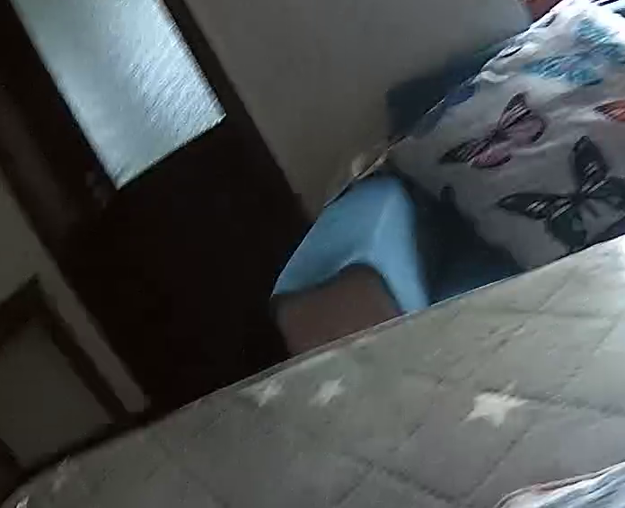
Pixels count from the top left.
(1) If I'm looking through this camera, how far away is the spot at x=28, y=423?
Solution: The depth is 246.3 cm.
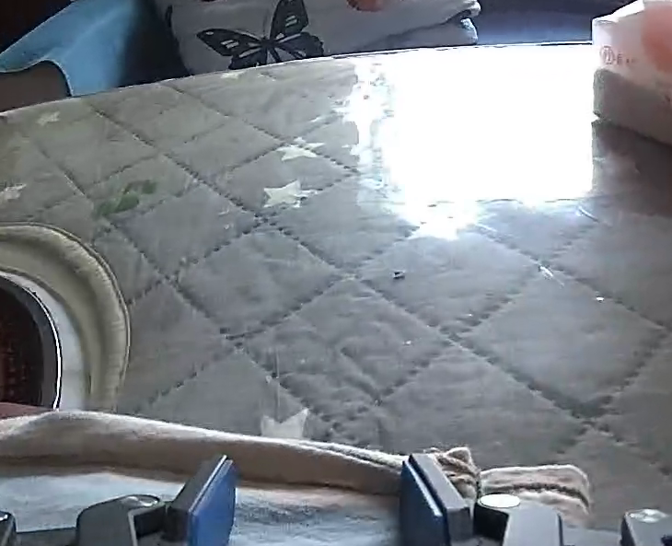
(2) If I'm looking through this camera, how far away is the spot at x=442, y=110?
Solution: The depth is 37.1 cm.
